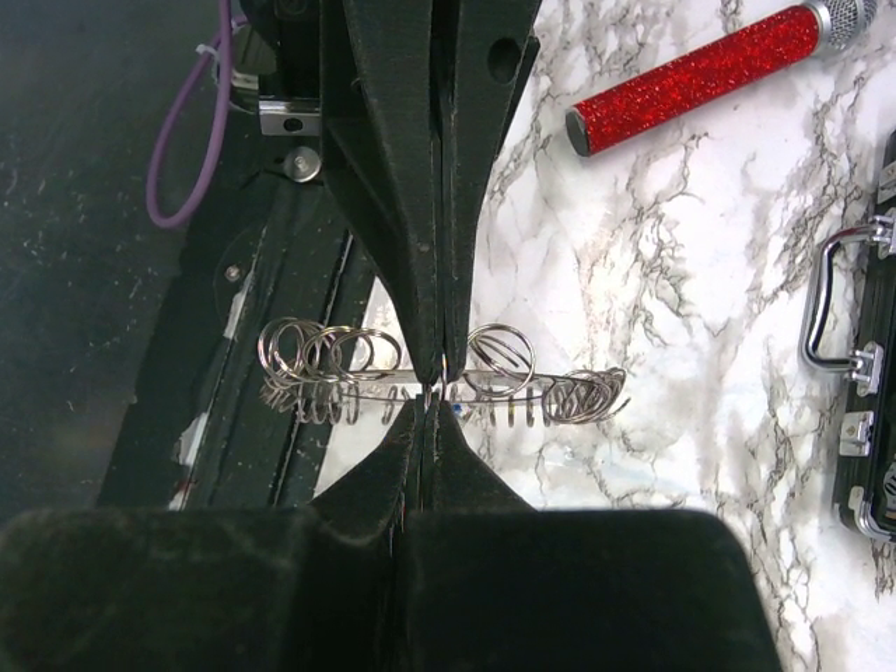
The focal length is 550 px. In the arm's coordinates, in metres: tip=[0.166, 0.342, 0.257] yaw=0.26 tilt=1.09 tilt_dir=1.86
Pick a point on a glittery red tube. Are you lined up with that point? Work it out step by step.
Glittery red tube: pixel (770, 45)
Where the gripper would land if lowered straight down: (460, 441)
Error right in the picture: about 0.227 m
Error up in the picture: about 0.275 m
Picture right, in the arm's axes = (cos(yaw), sin(yaw)) = (cos(0.26), sin(0.26)) = (0.966, 0.257)
Picture up, in the arm's axes = (-sin(yaw), cos(yaw)) = (-0.257, 0.966)
Move = error right * picture right + error up * picture up = 0.227 * (0.966, 0.257) + 0.275 * (-0.257, 0.966) = (0.149, 0.324) m
Target = tip + move = (0.166, 0.342) + (0.149, 0.324) = (0.315, 0.666) m
Distance to move = sqrt(0.149^2 + 0.324^2) = 0.357 m
Lined up (within 0.02 m)? 0.357 >= 0.02, so no
